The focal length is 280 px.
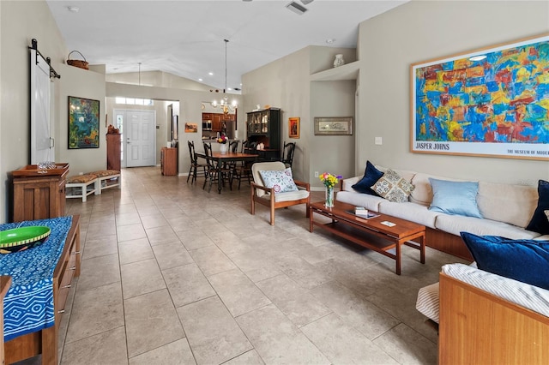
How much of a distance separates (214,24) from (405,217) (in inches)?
201

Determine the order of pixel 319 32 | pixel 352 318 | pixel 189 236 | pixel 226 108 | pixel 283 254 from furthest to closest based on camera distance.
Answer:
pixel 226 108 > pixel 319 32 > pixel 189 236 > pixel 283 254 > pixel 352 318

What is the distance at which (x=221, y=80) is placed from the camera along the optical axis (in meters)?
10.4

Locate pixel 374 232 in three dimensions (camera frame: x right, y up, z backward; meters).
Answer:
(1.02, -0.51, -2.89)

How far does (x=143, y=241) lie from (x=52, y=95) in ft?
11.2

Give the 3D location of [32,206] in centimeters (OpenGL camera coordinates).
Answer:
(-235, -24, -275)

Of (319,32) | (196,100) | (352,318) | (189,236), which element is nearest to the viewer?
(352,318)

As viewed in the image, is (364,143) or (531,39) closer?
(531,39)

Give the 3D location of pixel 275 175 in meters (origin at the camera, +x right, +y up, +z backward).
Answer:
(0.02, 0.11, -4.43)

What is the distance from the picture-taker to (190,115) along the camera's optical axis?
29.5 feet

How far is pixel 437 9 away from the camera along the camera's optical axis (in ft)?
12.5

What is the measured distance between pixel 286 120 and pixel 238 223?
158 inches

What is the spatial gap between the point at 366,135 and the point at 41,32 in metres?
5.23

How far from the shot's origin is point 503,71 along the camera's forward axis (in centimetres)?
324

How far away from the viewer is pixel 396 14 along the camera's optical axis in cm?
434

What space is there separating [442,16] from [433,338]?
3950 millimetres

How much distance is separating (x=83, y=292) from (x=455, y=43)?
4.90 metres

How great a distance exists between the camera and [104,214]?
4566mm

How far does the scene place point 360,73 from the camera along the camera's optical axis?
4969mm

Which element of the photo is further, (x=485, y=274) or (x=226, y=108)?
(x=226, y=108)

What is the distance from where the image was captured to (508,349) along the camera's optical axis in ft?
3.86

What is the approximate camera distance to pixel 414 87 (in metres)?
4.13
